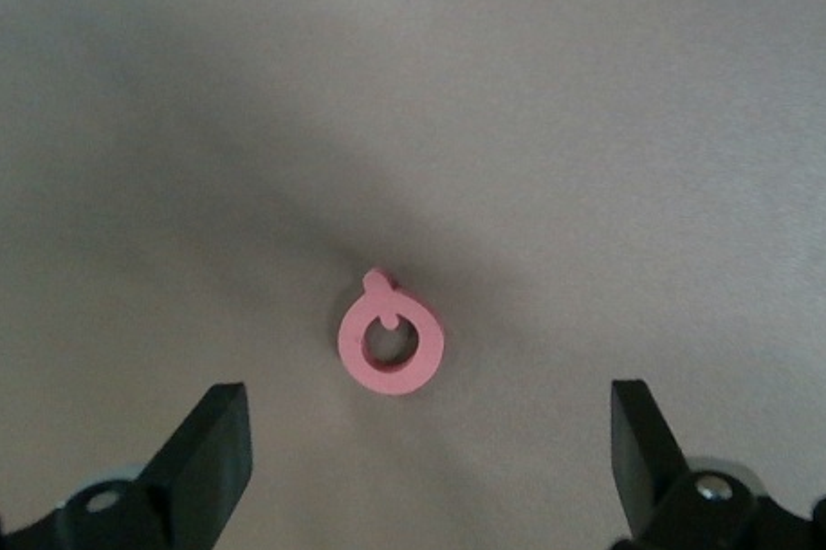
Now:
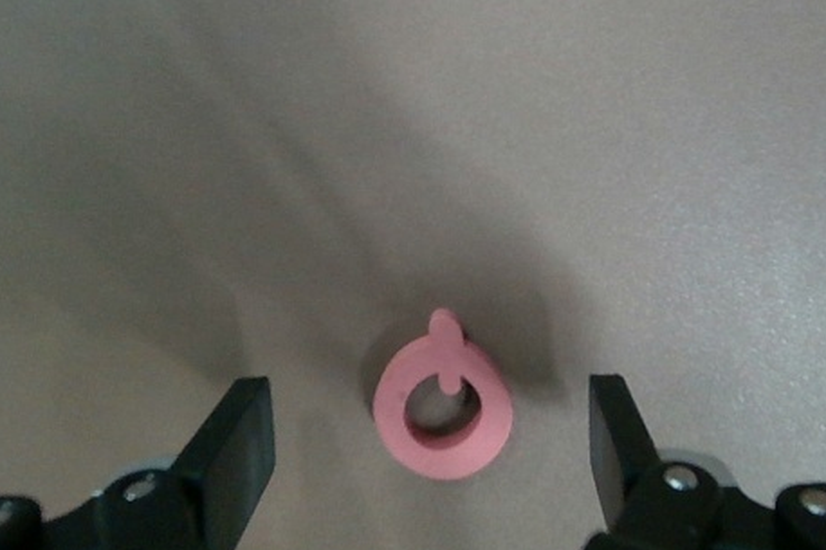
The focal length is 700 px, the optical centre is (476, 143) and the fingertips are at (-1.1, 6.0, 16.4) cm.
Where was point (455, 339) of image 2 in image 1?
[385, 288]
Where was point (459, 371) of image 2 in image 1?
[395, 311]
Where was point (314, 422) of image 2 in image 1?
[281, 362]
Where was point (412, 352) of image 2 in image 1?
[358, 304]
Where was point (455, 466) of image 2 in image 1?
[406, 383]
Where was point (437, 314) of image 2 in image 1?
[369, 272]
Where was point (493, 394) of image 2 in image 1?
[426, 323]
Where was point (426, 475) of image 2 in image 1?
[384, 392]
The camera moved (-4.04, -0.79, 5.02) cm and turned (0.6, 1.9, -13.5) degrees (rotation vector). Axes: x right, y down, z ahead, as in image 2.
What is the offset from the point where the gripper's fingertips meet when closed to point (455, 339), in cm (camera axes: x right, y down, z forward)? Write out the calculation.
Same point in image 1: (385, 288)
Lens distortion: small
Without the rotation = (385, 288) rotated by (-0.6, -1.9, 13.5) degrees = (329, 268)
Shift in x = 329 - 455 = -126 px
Pixels from centre = 329 - 476 = -147 px
Depth = (focal length · move right - pixels from centre · move ahead) / shift = (700 · (-4.04) - (-147) · 5.02) / (-126) = (-2828 - (-737.94)) / (-126) = -2090.06 / (-126) = 16.6 cm
Right of the camera = (x - centre x) · depth / focal length = (455 - 476) · 16.6 / 700 = -0.5 cm
Down from the camera = (y - centre y) · depth / focal length = (339 - 143) · 16.6 / 700 = 4.6 cm
Offset = (right, down, depth) - fingertips = (-0.5, 4.6, 16.6) - (-1.1, 6.0, 16.4) = (0.6, -1.4, 0.2) cm
If I closed now, would that point be between the fingertips? maybe
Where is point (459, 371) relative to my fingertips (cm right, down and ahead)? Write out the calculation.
Same point in image 1: (395, 311)
Lens distortion: small
Without the rotation = (395, 311) rotated by (-0.6, -1.9, 13.5) degrees = (333, 293)
Shift in x = 333 - 459 = -126 px
Pixels from centre = 333 - 476 = -143 px
Depth = (focal length · move right - pixels from centre · move ahead) / shift = (700 · (-4.04) - (-143) · 5.02) / (-126) = (-2828 - (-717.86)) / (-126) = -2110.14 / (-126) = 16.7 cm
Right of the camera = (x - centre x) · depth / focal length = (459 - 476) · 16.7 / 700 = -0.4 cm
Down from the camera = (y - centre y) · depth / focal length = (371 - 143) · 16.7 / 700 = 5.4 cm
Offset = (right, down, depth) - fingertips = (-0.4, 5.4, 16.7) - (-1.1, 6.0, 16.4) = (0.7, -0.6, 0.3) cm
If I closed now, would that point be between the fingertips? yes
